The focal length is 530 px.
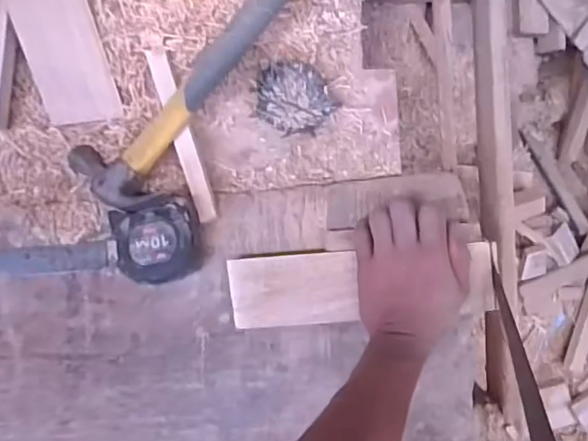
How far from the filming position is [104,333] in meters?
0.60

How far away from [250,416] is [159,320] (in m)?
0.14

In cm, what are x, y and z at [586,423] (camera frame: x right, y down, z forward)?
(66.2, 46.2, 107.5)

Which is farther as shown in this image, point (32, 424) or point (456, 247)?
point (32, 424)

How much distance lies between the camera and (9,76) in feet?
2.08

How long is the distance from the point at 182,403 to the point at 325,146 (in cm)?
31.9

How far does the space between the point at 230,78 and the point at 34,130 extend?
0.719 feet

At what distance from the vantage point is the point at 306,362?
562 millimetres

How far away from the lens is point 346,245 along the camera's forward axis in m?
0.55

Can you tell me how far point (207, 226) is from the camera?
589mm

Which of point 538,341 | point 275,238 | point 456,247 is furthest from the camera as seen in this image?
point 538,341

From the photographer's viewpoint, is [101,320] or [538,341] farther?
[538,341]

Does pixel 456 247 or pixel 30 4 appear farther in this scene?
pixel 30 4

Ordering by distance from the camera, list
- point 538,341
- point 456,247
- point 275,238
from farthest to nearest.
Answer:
1. point 538,341
2. point 275,238
3. point 456,247

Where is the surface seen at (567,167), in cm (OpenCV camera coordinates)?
(63.3, -12.3, 114.0)

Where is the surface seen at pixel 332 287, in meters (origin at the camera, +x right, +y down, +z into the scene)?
(0.043, 0.070, 0.543)

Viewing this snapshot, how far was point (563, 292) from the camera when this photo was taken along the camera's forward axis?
1042mm

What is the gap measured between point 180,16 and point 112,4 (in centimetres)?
7.2

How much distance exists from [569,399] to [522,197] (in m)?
0.49

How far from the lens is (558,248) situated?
1.01 m

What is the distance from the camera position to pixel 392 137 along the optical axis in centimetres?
60.2

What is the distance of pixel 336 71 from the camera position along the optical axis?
616mm

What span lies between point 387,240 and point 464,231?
0.09m
